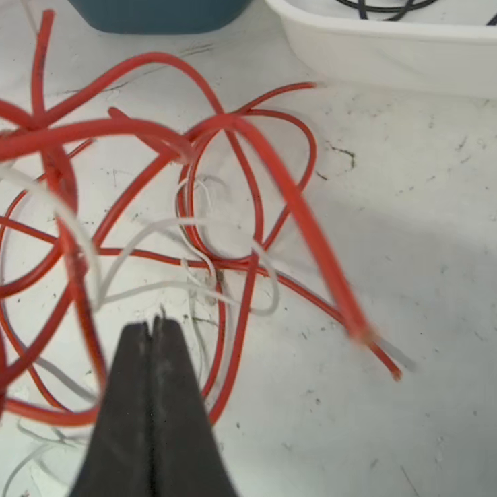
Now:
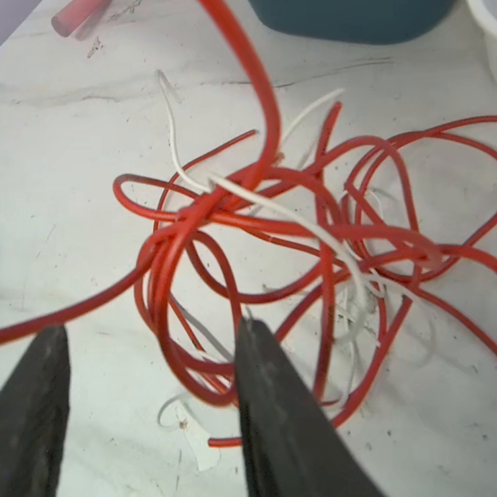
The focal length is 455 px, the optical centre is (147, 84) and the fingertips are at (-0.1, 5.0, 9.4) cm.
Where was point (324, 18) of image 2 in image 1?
[145, 13]
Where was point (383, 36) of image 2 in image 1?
[200, 24]
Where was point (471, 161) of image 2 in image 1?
[279, 133]
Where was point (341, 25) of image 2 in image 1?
[161, 19]
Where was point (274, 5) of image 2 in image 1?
[97, 6]
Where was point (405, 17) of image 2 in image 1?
[216, 3]
